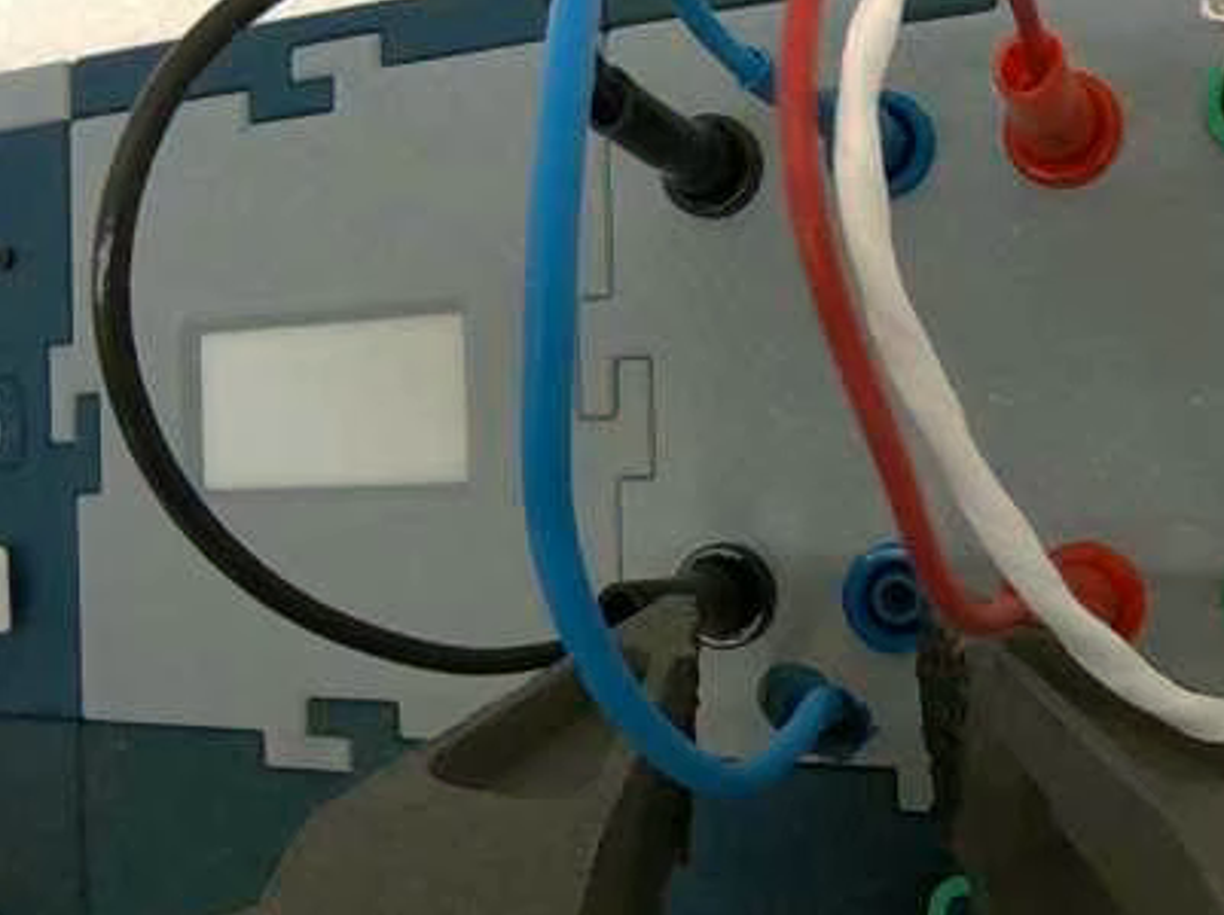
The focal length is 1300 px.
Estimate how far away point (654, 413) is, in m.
0.175
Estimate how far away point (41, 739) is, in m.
0.213
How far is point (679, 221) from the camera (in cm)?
17.4
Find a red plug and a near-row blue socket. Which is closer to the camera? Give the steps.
Red plug: at (1063, 111), depth ≈ 13.8 cm
Near-row blue socket: at (883, 629), depth ≈ 16.2 cm
Compare the depths: 13.8 < 16.2
Closer to the camera: red plug
